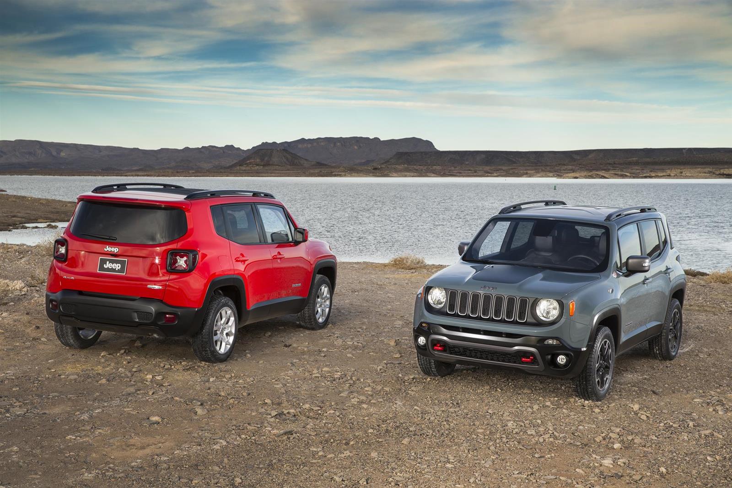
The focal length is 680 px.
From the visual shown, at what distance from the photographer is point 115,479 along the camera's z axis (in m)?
4.71

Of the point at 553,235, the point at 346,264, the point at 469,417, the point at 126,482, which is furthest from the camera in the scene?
the point at 346,264

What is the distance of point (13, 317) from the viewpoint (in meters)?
9.86

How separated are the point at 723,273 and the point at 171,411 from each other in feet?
50.5

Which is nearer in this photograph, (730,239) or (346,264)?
(346,264)

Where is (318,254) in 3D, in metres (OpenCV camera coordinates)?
(-0.69, 0.16, 9.81)

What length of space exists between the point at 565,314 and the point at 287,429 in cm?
272

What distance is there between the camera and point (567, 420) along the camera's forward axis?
6199 millimetres

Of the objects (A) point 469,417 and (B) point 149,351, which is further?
(B) point 149,351

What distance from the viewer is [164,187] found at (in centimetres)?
848

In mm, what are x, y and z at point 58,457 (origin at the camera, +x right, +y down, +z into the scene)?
(-2293, 1595, 5074)

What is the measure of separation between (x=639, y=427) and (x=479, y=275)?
6.68 feet

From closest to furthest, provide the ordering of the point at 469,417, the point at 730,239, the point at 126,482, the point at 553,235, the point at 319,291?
the point at 126,482
the point at 469,417
the point at 553,235
the point at 319,291
the point at 730,239

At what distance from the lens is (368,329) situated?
33.4 ft

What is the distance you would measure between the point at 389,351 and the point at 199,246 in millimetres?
2954

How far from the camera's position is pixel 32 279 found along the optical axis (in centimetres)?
1327

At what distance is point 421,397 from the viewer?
22.4ft

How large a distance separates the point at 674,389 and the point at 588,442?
2201 millimetres

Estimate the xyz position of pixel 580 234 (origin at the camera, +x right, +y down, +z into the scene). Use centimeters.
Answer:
(246, -11, 780)

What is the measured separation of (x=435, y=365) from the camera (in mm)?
7309

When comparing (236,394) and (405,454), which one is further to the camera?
(236,394)

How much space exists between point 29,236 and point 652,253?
29.1 m

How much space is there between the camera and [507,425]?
606 cm
